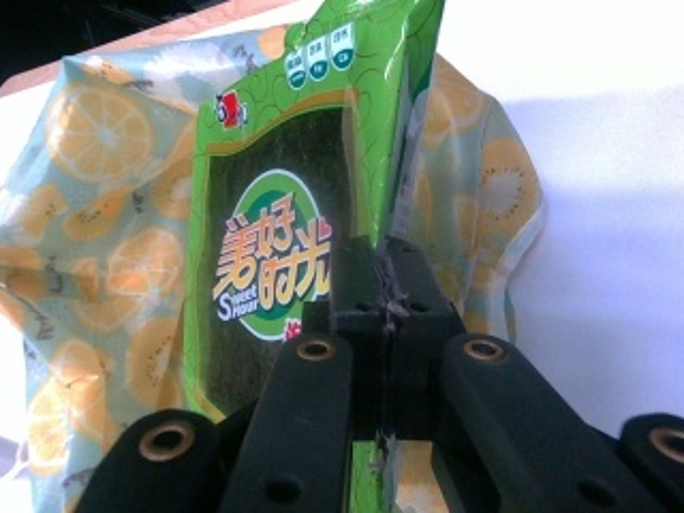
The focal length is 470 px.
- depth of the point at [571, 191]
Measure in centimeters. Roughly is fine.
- The distance between the lens and the point at [571, 191] is 22 centimeters.
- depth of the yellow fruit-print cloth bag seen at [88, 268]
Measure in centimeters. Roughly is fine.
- The distance between the lens and the yellow fruit-print cloth bag seen at [88, 268] is 26 centimeters.
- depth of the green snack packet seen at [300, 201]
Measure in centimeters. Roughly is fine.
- The distance between the lens and the green snack packet seen at [300, 201] is 14 centimeters.
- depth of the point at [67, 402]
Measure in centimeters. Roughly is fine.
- The distance between the lens and the point at [67, 402] is 21 centimeters.
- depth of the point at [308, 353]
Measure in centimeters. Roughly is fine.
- The distance between the lens and the point at [308, 353] is 7 centimeters.
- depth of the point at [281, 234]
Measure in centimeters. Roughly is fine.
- The distance between the lens and the point at [281, 234] is 15 centimeters.
